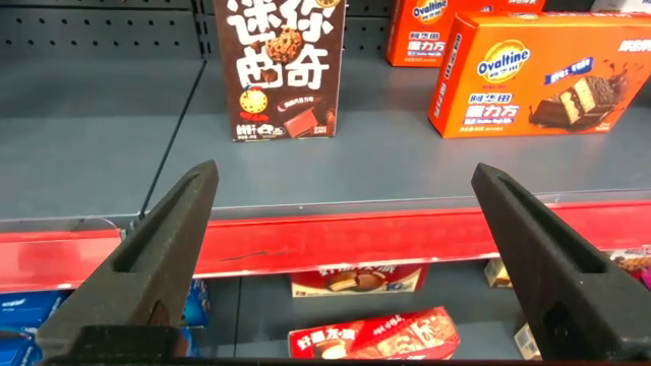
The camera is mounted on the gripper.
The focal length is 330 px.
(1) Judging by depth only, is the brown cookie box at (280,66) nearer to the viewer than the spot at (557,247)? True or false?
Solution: False
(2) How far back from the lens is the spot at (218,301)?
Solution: ~63.6 cm
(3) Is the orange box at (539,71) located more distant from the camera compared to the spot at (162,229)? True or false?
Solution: True
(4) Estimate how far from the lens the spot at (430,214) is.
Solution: ~24.3 cm
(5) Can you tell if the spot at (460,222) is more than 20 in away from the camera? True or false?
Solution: False
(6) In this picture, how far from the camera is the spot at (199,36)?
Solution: ~43.9 cm
